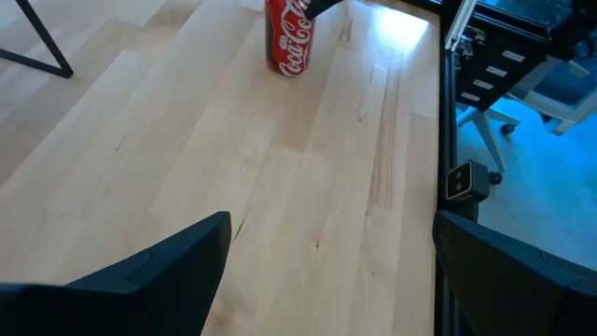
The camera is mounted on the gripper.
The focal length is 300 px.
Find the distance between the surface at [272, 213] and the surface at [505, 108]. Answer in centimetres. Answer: roughly 195.5 centimetres
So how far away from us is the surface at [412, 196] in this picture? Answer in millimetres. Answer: roughly 397 millimetres
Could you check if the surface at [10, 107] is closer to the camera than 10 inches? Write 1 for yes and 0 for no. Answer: 0
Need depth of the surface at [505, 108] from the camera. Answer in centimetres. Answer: roughly 178.8 centimetres
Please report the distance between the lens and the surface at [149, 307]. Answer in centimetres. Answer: roughly 6.1 centimetres
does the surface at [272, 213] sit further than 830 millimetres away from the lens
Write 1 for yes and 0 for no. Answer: 0
